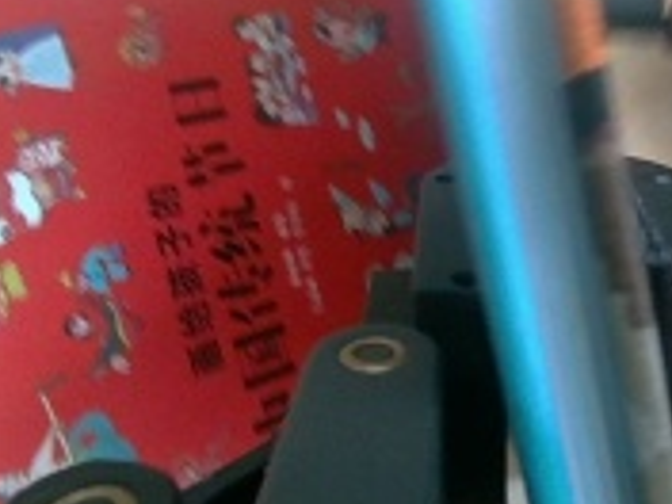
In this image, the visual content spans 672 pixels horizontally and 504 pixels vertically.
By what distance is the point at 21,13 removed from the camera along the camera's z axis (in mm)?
227

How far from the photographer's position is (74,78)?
23.1cm

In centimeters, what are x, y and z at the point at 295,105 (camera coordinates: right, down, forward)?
(-1.1, -4.6, 26.1)

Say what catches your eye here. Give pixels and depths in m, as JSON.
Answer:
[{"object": "red cover", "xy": [78, 173], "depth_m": 0.230}]

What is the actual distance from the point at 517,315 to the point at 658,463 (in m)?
0.02

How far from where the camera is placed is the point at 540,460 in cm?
6.6

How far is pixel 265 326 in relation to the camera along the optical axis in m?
0.25

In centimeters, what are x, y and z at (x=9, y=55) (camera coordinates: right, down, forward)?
(-8.1, -5.0, 22.3)

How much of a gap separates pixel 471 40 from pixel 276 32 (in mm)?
205

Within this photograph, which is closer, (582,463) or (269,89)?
(582,463)

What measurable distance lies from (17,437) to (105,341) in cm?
3.0

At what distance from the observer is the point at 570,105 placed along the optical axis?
62 millimetres

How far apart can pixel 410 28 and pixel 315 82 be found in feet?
0.14

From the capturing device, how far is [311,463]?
63 millimetres

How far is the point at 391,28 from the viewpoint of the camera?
0.912ft

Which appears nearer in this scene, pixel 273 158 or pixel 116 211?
pixel 116 211

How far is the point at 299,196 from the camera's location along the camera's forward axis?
0.26 meters

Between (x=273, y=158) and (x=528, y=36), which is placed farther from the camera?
(x=273, y=158)
